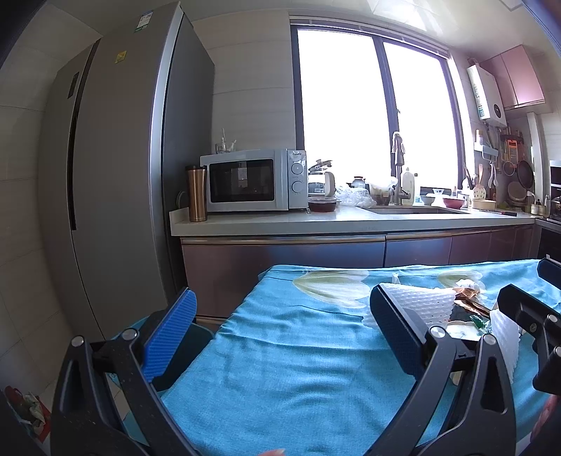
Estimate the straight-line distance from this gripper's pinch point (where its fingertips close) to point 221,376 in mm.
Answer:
163

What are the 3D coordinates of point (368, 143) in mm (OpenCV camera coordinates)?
(572, -555, 1289)

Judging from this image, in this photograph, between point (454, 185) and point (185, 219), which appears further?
point (454, 185)

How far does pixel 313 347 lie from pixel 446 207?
135.1 centimetres

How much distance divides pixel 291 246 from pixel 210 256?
0.279 metres

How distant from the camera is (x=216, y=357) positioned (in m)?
0.223

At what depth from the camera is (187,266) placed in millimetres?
723

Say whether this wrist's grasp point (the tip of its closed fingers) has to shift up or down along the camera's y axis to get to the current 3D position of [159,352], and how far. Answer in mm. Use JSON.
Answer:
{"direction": "down", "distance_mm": 17}

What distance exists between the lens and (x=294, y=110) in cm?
116.6

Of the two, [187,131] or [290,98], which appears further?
[290,98]

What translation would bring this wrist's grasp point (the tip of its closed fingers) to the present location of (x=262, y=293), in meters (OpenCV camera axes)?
(-0.037, 0.090, 0.263)

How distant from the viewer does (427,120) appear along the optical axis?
4.122 feet

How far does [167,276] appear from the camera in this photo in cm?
67.3

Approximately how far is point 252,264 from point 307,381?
54.6cm

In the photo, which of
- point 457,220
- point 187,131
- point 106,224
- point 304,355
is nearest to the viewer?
point 304,355

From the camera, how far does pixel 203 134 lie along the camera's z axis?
40.72 inches

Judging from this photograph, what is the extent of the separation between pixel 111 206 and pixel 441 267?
101.3 cm

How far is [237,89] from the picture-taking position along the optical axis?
1119 mm

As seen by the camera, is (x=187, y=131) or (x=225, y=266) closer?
(x=225, y=266)

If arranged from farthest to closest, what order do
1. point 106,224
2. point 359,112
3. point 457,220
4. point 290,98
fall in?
point 359,112 → point 290,98 → point 457,220 → point 106,224

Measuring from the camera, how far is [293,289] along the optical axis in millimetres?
410

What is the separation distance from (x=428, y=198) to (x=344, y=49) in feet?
4.066

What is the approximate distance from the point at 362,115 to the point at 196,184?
3.832 ft

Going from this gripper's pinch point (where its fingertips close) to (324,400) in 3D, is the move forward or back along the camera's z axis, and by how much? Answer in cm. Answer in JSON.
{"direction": "forward", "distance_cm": 3.1}

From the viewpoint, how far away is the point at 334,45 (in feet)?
3.770

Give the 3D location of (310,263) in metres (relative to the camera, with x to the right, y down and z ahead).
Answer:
(0.095, 0.122, 0.713)

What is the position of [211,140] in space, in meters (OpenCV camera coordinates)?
(-0.420, -0.511, 1.156)
